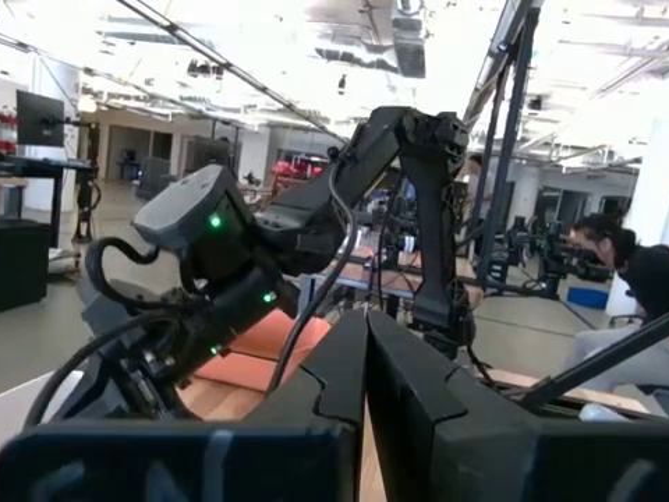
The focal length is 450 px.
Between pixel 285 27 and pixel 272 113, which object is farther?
pixel 272 113

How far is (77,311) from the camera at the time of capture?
306.2 cm

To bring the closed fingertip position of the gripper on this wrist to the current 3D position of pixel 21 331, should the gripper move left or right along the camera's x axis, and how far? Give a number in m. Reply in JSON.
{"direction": "left", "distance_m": 1.874}

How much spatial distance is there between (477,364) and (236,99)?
489.2 cm

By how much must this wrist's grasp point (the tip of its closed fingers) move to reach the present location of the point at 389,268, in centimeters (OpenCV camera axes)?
(20.8, 4.9, 167.7)

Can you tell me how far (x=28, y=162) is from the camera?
11.786 feet

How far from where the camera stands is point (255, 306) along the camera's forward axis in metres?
0.342

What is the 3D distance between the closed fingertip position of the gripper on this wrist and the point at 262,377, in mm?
533

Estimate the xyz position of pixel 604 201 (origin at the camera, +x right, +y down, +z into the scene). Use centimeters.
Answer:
(281.7, -51.6, 471.0)

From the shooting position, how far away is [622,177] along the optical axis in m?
4.658

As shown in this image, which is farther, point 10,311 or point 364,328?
point 10,311

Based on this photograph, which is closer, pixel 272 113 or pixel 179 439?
pixel 179 439

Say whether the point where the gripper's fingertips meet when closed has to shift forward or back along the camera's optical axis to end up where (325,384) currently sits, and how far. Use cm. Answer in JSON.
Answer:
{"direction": "back", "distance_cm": 4.1}

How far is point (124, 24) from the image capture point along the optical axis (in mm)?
4646

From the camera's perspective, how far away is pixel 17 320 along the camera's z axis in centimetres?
279.2

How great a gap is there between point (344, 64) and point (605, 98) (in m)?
2.574

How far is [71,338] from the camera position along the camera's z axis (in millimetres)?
2658

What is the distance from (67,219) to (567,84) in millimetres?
4921

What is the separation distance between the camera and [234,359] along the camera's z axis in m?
0.611

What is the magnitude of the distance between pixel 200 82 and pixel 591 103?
13.180ft

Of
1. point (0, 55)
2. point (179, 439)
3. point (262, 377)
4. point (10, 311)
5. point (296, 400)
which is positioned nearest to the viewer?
point (179, 439)

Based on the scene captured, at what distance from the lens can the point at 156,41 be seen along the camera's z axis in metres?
4.739

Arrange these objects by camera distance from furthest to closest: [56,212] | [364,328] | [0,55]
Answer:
[0,55] > [56,212] > [364,328]

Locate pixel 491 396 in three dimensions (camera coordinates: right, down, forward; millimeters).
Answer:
(23, 21, 65)

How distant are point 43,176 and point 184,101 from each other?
1.847m

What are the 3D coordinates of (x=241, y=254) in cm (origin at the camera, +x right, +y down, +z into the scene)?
(-6.9, 0.3, 33.8)
